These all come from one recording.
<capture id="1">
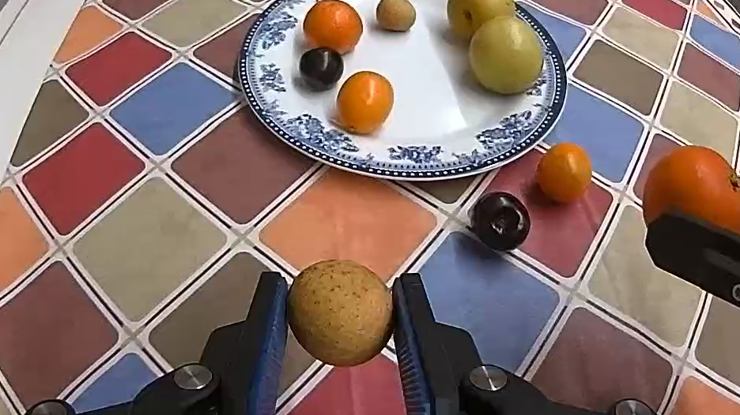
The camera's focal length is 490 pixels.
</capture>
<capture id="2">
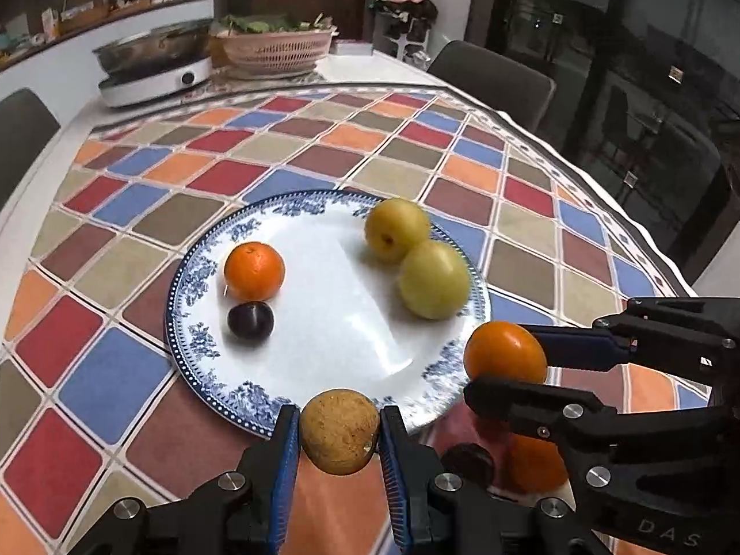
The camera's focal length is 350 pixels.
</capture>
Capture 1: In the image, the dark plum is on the right.
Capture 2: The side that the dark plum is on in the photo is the left.
